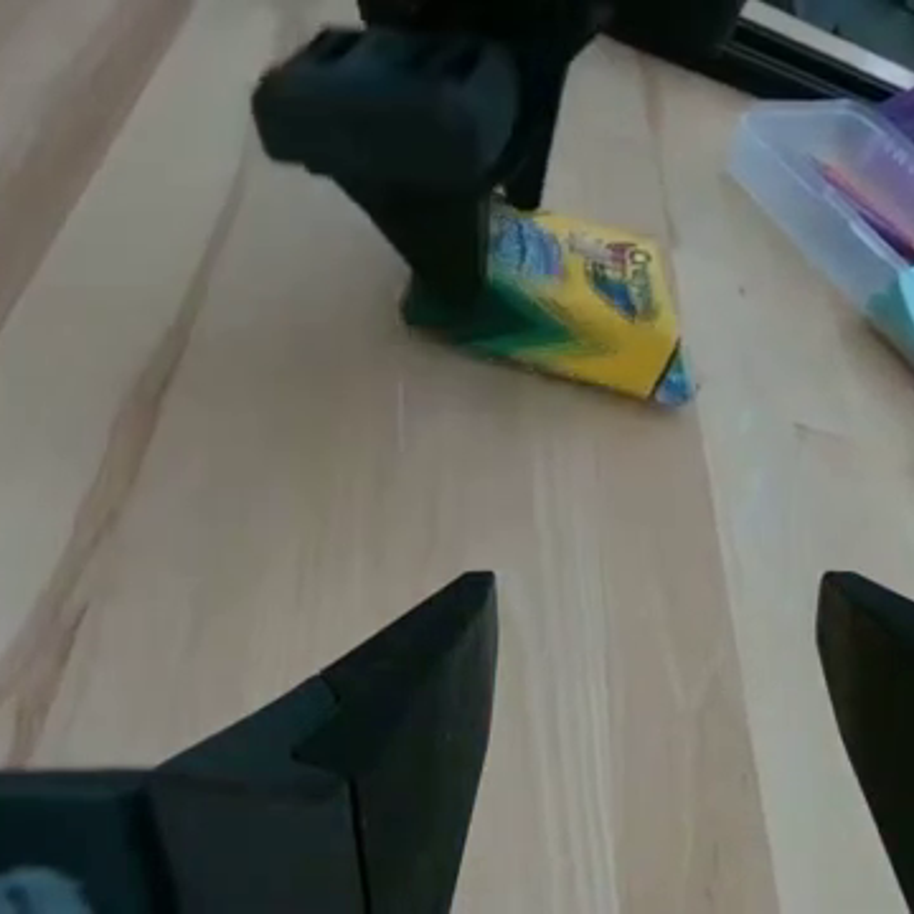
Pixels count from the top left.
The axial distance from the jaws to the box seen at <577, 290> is 20 cm.
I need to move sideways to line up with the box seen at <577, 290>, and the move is 1 cm to the left.
